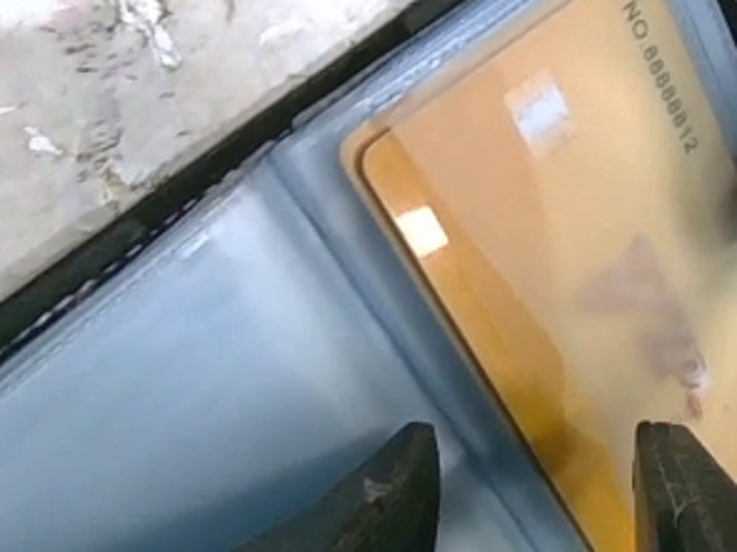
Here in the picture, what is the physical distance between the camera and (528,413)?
0.508 feet

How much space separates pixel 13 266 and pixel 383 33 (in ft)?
0.179

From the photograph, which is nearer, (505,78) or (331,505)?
(331,505)

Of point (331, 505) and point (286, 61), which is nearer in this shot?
point (331, 505)

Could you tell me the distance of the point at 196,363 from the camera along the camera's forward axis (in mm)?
137

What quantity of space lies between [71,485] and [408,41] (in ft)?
0.230

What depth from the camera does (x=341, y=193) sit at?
14.4 cm

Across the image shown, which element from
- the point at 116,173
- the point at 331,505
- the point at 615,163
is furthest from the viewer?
the point at 615,163

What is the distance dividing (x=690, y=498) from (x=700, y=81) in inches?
3.20

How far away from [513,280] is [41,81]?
2.52 inches

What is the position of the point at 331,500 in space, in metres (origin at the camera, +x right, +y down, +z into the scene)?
(-0.003, 0.023, 0.113)

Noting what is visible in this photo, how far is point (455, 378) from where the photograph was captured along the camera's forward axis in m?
0.152

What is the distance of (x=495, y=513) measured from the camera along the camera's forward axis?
157 mm

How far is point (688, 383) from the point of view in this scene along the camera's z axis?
0.167 m

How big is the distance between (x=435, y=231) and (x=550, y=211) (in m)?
0.018

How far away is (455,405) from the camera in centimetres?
15.3

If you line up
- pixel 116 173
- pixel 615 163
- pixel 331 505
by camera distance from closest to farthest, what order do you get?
pixel 331 505 < pixel 116 173 < pixel 615 163

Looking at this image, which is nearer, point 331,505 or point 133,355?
point 331,505

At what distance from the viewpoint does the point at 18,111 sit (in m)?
0.129

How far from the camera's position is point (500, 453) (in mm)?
156

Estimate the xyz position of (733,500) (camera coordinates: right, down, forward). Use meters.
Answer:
(0.037, 0.023, 0.104)

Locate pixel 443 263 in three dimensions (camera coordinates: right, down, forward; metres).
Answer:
(0.011, -0.002, 0.148)

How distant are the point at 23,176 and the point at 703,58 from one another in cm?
9.9
